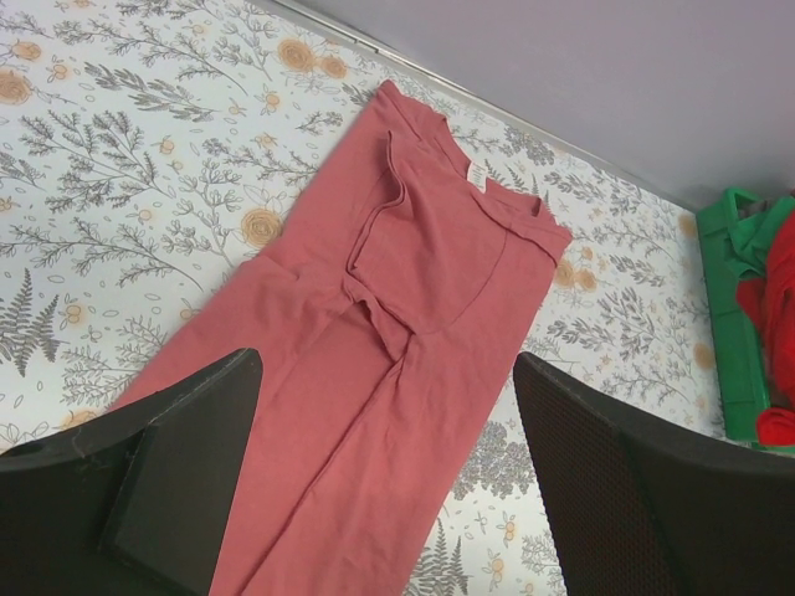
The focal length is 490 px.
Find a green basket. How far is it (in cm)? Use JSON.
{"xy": [738, 347], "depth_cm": 64.4}
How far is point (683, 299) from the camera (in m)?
0.682
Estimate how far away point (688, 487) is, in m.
0.062
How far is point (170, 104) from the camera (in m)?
0.432
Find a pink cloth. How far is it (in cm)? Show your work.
Pixel: (388, 311)
Edges: (233, 276), (460, 466)
Apparent size = sqrt((460 - 233)^2 + (466 - 276)^2) = 296 px
Actual size ≈ 27.1 cm
Distance = focal length * actual size / apparent size = 490 * 27.1 / 296 = 44.9 cm
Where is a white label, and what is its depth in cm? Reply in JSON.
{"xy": [476, 174], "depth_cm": 56.8}
